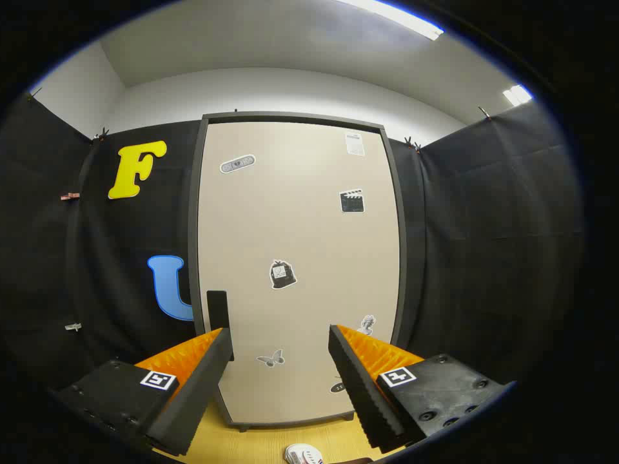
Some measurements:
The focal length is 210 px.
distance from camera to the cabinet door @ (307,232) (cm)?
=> about 33.3 cm
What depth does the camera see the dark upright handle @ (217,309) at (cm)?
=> about 28.2 cm
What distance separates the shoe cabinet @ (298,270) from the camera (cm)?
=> about 32.0 cm
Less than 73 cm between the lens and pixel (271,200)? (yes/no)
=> yes
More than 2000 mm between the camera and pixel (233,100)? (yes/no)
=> no
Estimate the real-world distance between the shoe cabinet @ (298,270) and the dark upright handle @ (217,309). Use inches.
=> about 5.7 in
